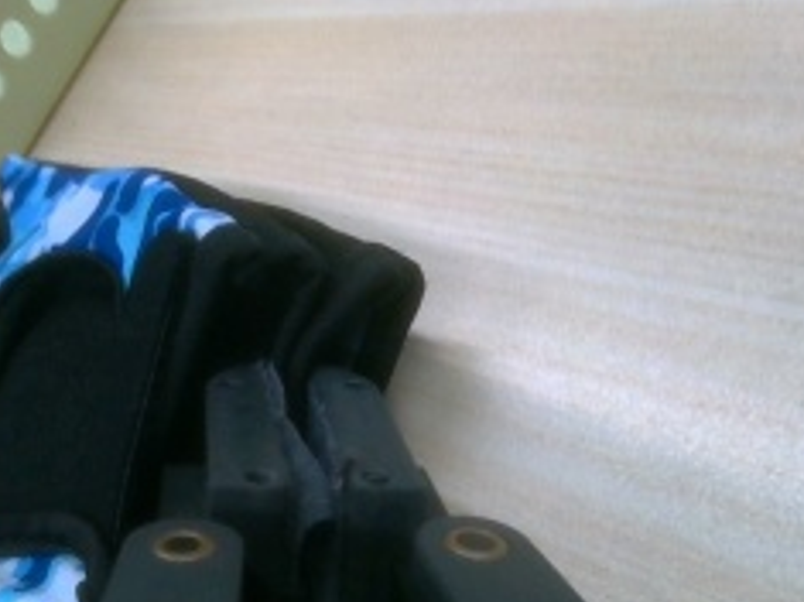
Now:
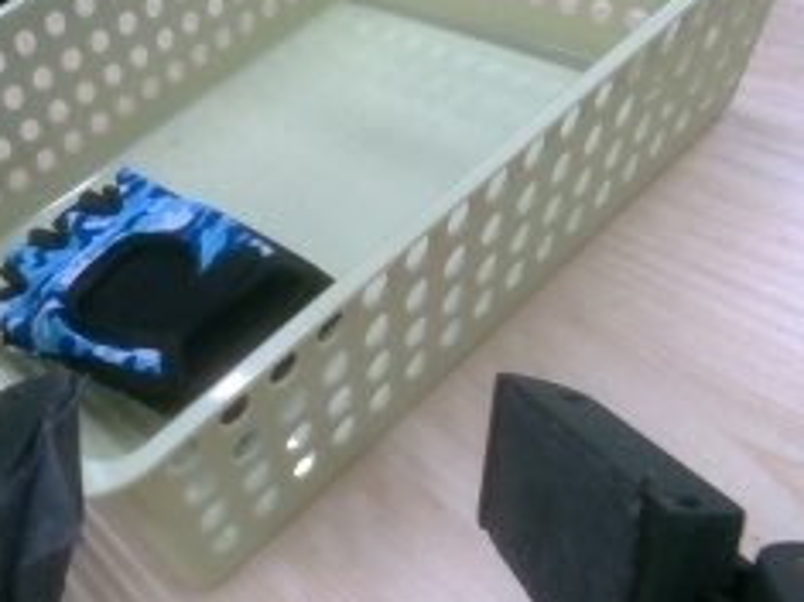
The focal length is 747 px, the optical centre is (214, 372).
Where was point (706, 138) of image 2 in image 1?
out of view
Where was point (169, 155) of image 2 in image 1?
out of view
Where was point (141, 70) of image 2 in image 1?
out of view
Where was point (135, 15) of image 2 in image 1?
out of view
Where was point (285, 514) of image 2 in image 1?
[37, 107]
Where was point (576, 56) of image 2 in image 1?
out of view
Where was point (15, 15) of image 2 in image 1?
out of view
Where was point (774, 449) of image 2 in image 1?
out of view
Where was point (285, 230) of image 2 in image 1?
out of view
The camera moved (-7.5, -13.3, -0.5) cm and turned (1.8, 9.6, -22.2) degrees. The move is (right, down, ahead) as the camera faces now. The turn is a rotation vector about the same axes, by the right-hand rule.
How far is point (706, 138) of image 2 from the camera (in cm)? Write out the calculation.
Same point in image 1: out of view, so can't triangulate
Estimated depth ≈ 27.1 cm
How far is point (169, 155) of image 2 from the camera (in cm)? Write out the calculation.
Same point in image 1: out of view, so can't triangulate
Estimated depth ≈ 34.4 cm
